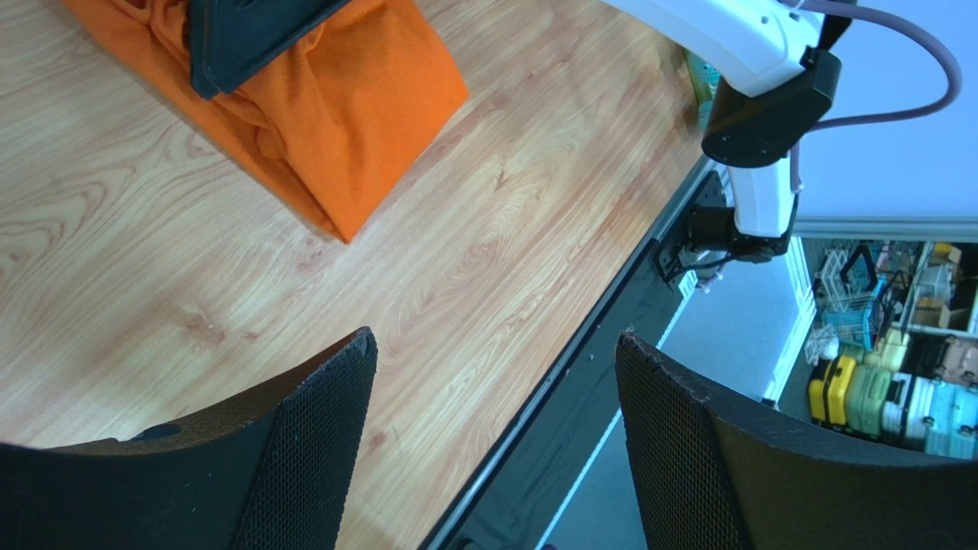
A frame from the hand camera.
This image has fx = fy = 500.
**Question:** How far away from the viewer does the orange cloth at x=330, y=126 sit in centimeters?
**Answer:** 34.1 centimetres

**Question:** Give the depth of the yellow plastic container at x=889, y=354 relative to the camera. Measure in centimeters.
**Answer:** 363.3 centimetres

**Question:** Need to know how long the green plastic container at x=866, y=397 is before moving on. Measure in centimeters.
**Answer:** 47.2 centimetres

